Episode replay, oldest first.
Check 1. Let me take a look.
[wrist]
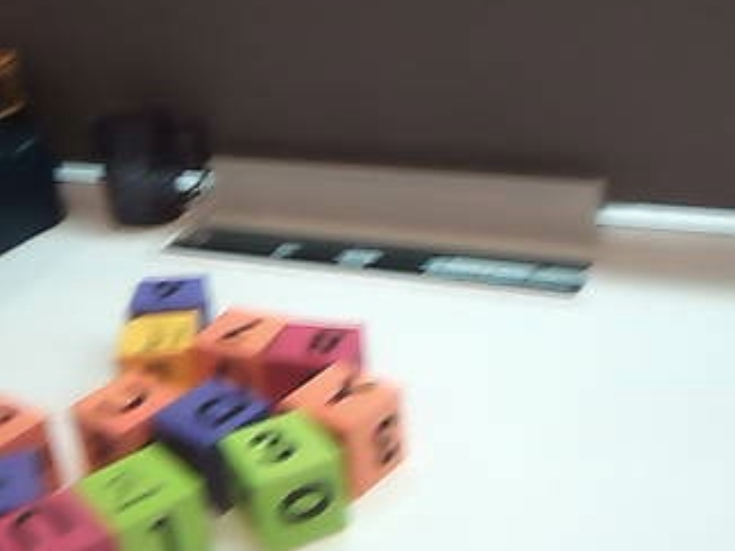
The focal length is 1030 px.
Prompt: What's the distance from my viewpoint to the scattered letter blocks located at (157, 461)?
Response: Roughly 21.7 in

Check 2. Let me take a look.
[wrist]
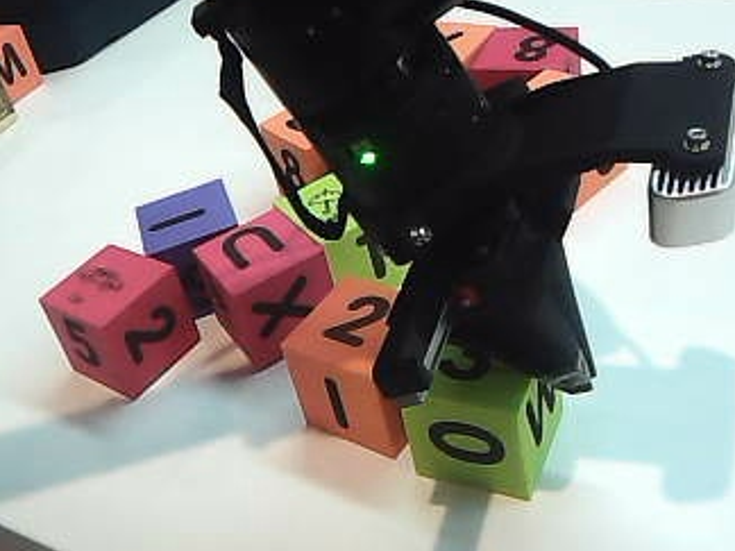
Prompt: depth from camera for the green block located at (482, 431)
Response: Roughly 15.7 in

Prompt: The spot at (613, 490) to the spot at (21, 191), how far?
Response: Roughly 18.2 in

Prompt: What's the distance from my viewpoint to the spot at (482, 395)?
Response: Roughly 15.5 in

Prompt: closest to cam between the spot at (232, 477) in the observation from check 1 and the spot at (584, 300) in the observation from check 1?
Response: The spot at (232, 477) in the observation from check 1

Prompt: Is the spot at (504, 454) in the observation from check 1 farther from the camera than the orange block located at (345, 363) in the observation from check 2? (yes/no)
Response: Yes

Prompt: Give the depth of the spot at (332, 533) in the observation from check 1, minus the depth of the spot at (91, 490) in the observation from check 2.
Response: 3.8 in

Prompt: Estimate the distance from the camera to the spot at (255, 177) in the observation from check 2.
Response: Roughly 25.6 in

